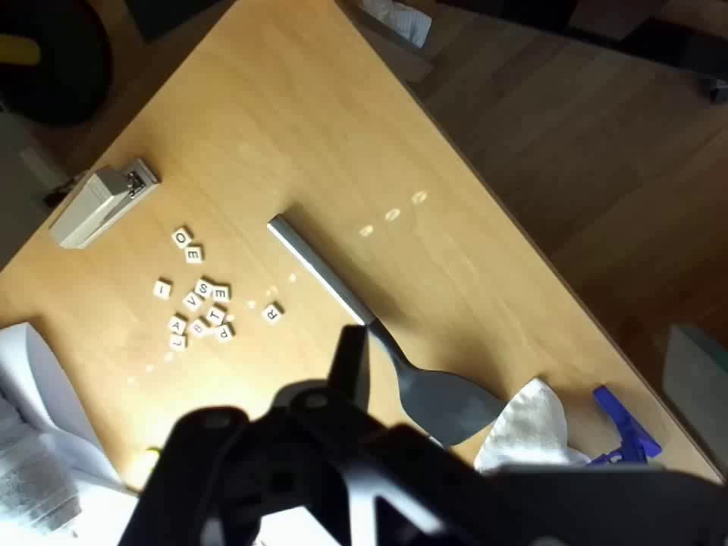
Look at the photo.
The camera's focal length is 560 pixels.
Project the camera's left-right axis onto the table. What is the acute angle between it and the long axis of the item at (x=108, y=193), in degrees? approx. 40 degrees
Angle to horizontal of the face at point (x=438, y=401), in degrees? approx. 25 degrees
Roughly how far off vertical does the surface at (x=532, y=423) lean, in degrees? approx. 44 degrees
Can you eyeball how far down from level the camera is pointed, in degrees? approx. 68 degrees
